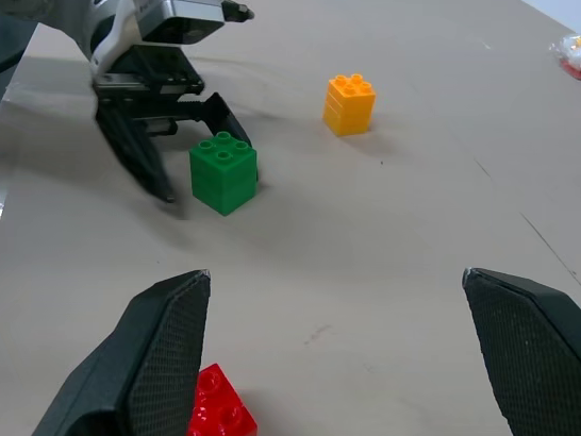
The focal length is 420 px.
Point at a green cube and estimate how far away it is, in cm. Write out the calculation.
Pixel: (223, 173)
Endpoints: (221, 132), (225, 214)
Size in the image = √((225 − 221)² + (214 − 132)²) = 82 px
Physical size ≈ 5.5 cm
Depth = focal length × physical size / size in the image = 420 × 5.5 / 82 = 28.2 cm
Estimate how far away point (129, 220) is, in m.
0.262
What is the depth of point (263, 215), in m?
0.284
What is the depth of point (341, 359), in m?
0.213
